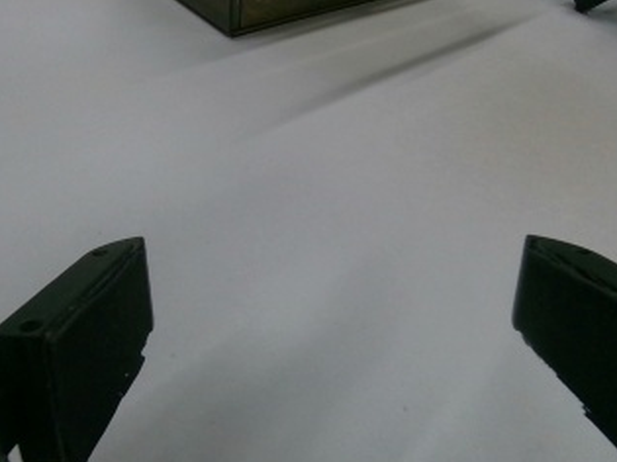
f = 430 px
* **more remote of the surface at (396, 386) and the surface at (551, 98):** the surface at (551, 98)
* **deeper object, the surface at (220, 284) vs the surface at (351, 204):** the surface at (351, 204)
* **z offset the surface at (379, 239) from the surface at (396, 372):** 3.7 cm
* **viewer distance to the surface at (96, 124):** 19.6 cm
